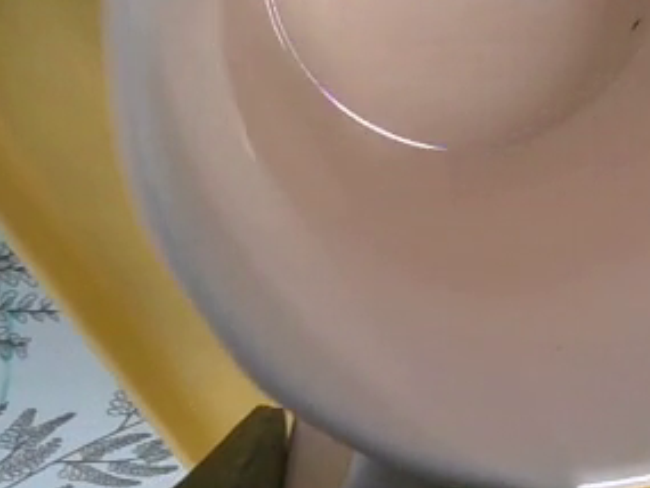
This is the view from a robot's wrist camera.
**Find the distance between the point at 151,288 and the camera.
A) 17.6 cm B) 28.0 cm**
A)

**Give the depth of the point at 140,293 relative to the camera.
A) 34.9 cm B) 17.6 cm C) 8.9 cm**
B)

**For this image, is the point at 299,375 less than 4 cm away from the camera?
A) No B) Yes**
A)

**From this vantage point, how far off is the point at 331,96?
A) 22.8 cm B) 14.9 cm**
B)

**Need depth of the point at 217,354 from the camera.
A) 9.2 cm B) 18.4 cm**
B)

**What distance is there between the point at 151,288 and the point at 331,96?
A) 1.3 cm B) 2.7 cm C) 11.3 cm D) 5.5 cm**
D)

